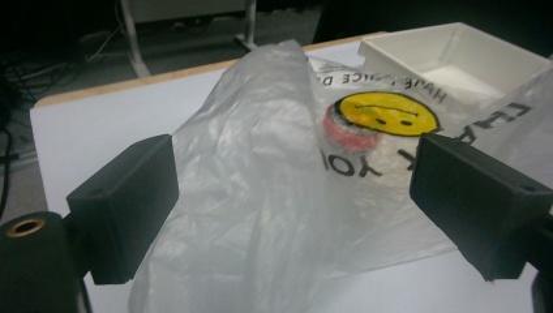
Q: In three-dimensional space, how far apart are the spot at pixel (271, 22) and the spot at pixel (84, 161), in m?
A: Best guess: 2.453 meters.
Q: Which one is more in the foreground, the spot at pixel (434, 76) or the spot at pixel (318, 262)?
A: The spot at pixel (318, 262) is nearer.
Q: Along the camera's viewing axis, how much farther is the spot at pixel (271, 22) than the spot at pixel (136, 77), in m?
A: The gap is 0.853 meters.
Q: I'm trying to figure out if the spot at pixel (215, 235) or the spot at pixel (84, 161) is closer to the camera. Which?
A: The spot at pixel (215, 235) is in front.
Q: For this image, determine the depth of the spot at pixel (421, 72). I need it in m.
A: I'd estimate 0.565 meters.
